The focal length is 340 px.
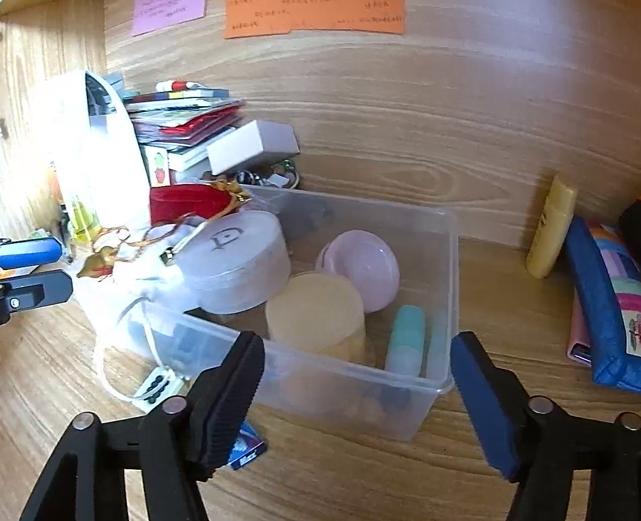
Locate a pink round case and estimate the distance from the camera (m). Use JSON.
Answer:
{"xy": [361, 262], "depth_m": 0.240}

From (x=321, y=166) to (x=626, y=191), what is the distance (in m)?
0.344

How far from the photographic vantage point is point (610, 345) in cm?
15.1

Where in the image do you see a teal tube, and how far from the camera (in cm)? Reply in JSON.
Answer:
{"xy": [404, 338], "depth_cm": 22.7}

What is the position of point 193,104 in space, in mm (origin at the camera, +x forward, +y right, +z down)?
(311, -138, -162)

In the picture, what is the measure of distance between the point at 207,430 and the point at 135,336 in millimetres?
181

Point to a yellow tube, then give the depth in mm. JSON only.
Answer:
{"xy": [550, 226], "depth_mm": 254}

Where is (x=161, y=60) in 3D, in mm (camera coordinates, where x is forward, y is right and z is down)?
(370, -229, -273)

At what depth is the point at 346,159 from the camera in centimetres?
35.8

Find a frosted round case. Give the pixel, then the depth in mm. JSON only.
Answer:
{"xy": [236, 257], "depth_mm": 172}

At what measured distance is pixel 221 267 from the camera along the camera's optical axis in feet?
0.556

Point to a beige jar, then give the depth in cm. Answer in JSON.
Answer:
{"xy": [314, 313], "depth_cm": 17.6}

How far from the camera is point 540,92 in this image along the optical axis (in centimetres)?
23.5

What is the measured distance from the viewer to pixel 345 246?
0.240 meters

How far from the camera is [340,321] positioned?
17.1 centimetres

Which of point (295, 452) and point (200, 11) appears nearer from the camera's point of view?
point (295, 452)

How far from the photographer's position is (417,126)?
0.308 m

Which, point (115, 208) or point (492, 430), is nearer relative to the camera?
point (492, 430)

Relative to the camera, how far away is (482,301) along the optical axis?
10.61 inches

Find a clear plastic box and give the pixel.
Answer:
(432, 366)

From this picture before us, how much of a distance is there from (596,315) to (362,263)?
7.06 inches

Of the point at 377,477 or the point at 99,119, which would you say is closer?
the point at 377,477

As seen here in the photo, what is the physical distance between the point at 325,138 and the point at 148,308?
263mm
